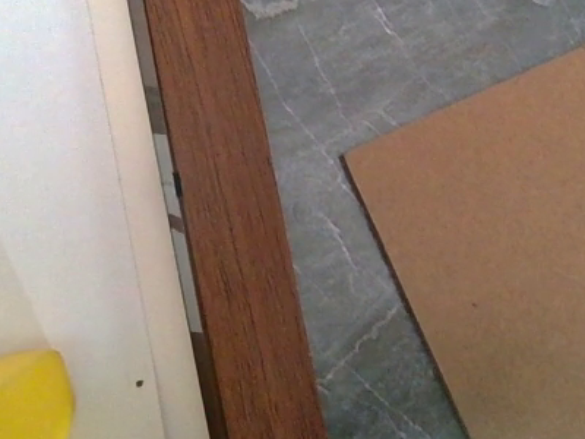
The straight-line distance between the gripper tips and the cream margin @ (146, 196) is 0.047 m.
